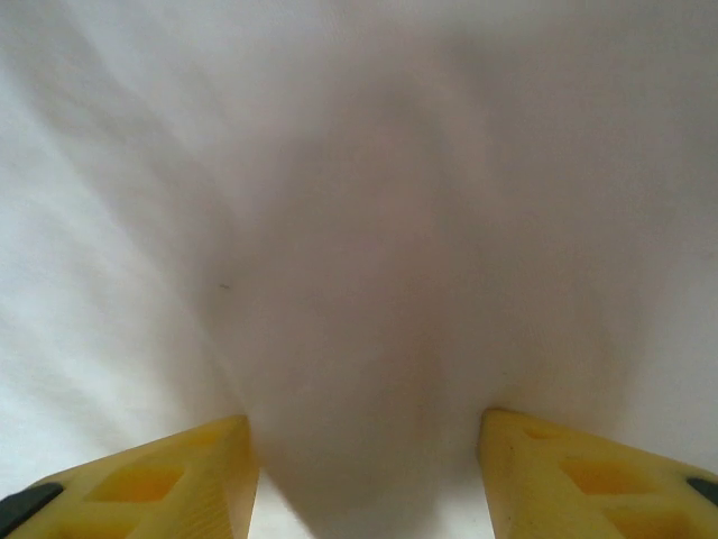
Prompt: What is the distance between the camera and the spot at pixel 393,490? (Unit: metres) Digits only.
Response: 0.102

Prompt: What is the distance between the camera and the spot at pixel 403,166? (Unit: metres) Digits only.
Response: 0.087

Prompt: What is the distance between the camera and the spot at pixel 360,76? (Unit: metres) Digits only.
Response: 0.085

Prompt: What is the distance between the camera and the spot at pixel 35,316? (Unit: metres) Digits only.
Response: 0.103

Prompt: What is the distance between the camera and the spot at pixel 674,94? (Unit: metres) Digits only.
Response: 0.079

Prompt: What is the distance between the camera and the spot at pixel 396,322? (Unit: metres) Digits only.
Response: 0.093

